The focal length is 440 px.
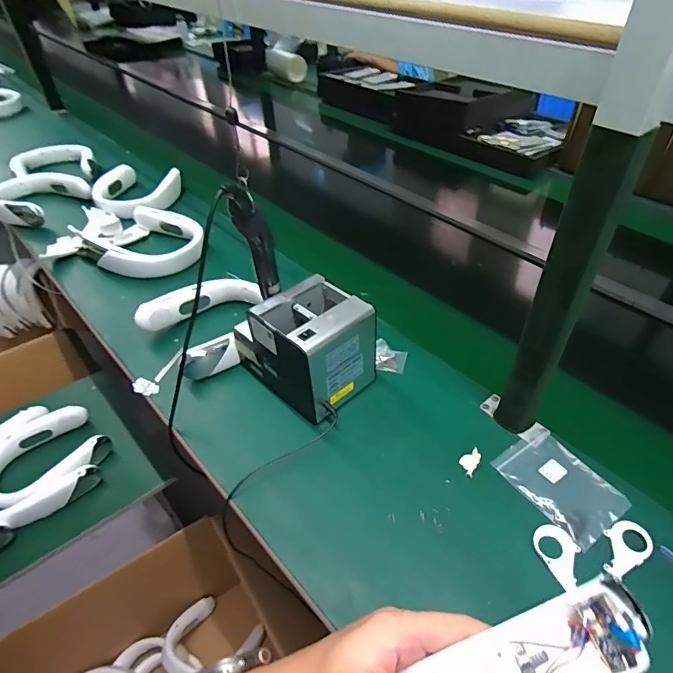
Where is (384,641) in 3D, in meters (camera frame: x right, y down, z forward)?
(0.027, 0.167, 0.221)

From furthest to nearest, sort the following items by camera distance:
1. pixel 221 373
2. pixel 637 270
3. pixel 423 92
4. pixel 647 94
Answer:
pixel 423 92 > pixel 637 270 > pixel 221 373 > pixel 647 94

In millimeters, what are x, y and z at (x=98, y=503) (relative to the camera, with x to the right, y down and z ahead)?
(-454, 332, 877)

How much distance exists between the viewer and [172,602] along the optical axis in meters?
1.035

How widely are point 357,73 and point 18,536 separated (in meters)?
2.124

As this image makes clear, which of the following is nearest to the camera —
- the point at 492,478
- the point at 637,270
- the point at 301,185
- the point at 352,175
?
the point at 492,478

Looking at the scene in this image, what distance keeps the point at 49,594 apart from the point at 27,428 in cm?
48.8

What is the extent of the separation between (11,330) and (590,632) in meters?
1.951

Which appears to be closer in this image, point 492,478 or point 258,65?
point 492,478

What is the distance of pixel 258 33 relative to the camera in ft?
7.573

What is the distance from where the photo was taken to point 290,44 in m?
2.364

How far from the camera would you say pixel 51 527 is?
2.726ft

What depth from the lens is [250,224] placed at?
1.994 feet

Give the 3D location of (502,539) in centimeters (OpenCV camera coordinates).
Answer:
(20.1, 24.3, 48.1)

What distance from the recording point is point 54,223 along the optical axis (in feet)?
3.979

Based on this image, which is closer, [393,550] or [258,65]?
[393,550]

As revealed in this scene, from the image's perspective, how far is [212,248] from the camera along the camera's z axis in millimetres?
1168

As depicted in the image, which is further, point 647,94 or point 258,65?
point 258,65

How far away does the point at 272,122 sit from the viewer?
8.424 feet

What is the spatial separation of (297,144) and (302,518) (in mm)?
2541

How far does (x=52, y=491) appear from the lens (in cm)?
82.9

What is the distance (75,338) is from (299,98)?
1.581m

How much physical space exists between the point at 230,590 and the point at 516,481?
3.069ft
